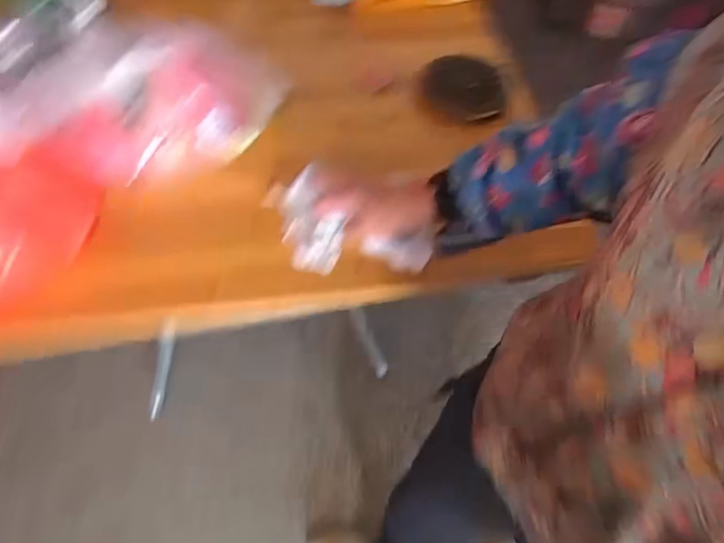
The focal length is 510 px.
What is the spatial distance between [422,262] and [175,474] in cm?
93.9

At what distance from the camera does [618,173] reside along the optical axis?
1.205 feet

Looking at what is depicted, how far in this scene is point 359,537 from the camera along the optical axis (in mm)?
1004

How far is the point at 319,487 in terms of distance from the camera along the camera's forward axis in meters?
1.17

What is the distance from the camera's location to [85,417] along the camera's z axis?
115.2 centimetres

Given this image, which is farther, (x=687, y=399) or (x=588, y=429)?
(x=588, y=429)

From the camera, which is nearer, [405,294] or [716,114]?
[716,114]

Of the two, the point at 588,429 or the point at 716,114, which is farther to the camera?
the point at 588,429

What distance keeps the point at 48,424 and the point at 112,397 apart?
0.432 feet

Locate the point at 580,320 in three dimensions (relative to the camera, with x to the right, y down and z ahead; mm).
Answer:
(103, 23, 237)

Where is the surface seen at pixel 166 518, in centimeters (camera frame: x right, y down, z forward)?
(-44.9, 56.7, 117.3)

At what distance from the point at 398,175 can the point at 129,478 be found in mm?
966

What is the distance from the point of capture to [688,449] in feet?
0.60

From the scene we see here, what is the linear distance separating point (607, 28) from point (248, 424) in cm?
212.9

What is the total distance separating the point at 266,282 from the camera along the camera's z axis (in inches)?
23.11

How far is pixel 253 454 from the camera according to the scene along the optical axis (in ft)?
4.05

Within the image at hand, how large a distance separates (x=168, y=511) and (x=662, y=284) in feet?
4.13

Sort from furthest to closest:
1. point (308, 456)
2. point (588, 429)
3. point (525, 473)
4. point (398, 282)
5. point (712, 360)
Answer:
1. point (308, 456)
2. point (398, 282)
3. point (525, 473)
4. point (588, 429)
5. point (712, 360)

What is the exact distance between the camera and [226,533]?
46.20 inches

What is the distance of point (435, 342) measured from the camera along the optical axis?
131.6 centimetres

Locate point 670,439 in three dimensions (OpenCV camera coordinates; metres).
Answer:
(0.117, 0.064, 0.188)

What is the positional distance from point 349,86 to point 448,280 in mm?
377

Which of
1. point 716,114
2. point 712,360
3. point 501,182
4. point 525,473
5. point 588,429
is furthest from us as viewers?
point 501,182
